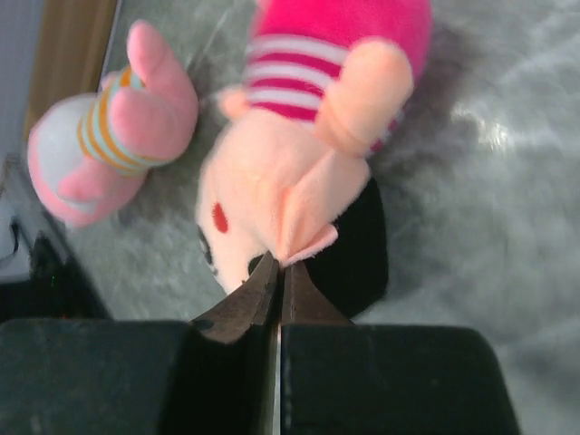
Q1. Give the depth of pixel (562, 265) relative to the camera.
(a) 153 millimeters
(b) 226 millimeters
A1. a

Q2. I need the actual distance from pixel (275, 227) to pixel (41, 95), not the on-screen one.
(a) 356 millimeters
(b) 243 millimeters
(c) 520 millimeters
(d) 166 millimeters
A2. c

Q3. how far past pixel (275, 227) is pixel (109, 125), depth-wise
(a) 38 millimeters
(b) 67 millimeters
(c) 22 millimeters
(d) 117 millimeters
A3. d

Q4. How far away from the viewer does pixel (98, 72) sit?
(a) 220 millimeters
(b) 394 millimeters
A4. b

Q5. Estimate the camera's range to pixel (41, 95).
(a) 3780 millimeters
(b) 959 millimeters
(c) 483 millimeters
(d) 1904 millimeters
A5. c

